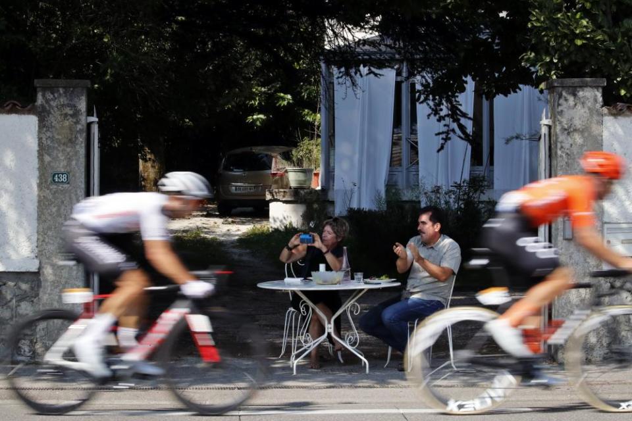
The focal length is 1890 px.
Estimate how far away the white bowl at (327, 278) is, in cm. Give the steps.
Opposite edges: (311, 277), (343, 277)
True size ≈ 29.2 cm
Size in the image = 343 − 311 = 32 px
Distance from the camera = focal length × true size ÷ size in the image = 1890 × 29.2 ÷ 32 = 1724.6 cm
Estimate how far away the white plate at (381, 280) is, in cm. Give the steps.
Opposite edges: (363, 280), (395, 280)
True size ≈ 30.4 cm
Size in the image = 395 − 363 = 32 px
Distance from the camera = focal length × true size ÷ size in the image = 1890 × 30.4 ÷ 32 = 1795.5 cm
